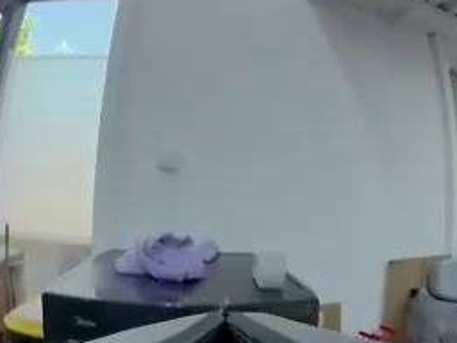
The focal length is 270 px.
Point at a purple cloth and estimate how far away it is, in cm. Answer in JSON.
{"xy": [174, 259], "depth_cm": 65.6}
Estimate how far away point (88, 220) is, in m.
1.51
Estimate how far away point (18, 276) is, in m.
1.18
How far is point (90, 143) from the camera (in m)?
1.54
